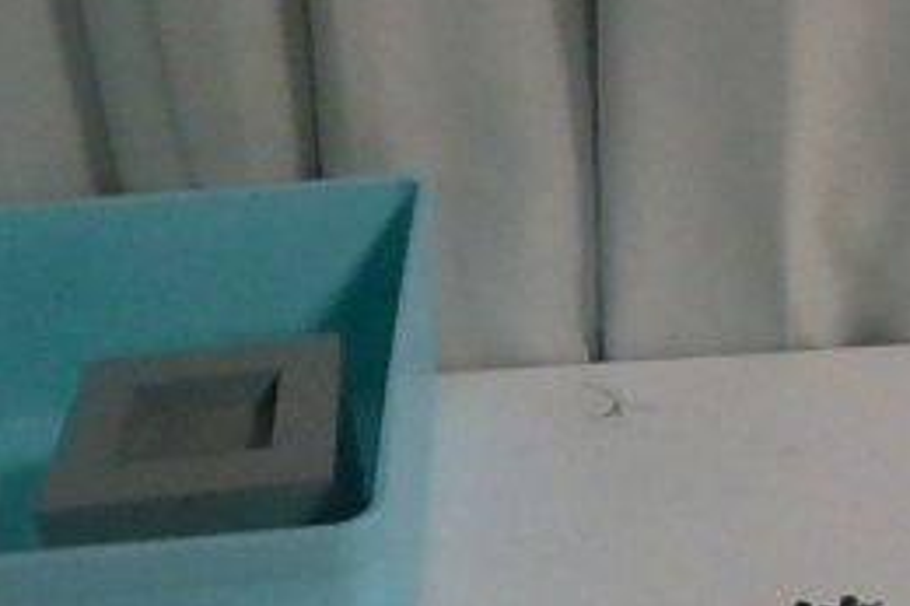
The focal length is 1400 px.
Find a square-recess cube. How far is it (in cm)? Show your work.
Position in the image: (187, 443)
Opposite edges: (54, 456), (336, 426)
Span in the image = √((336 − 54)² + (456 − 426)²) = 284 px
Real span ≈ 8.9 cm
Distance from the camera = focal length × real span / span in the image = 1400 × 8.9 / 284 = 43.9 cm
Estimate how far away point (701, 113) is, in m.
0.57
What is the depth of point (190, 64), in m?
0.54
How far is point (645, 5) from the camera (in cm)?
54.4
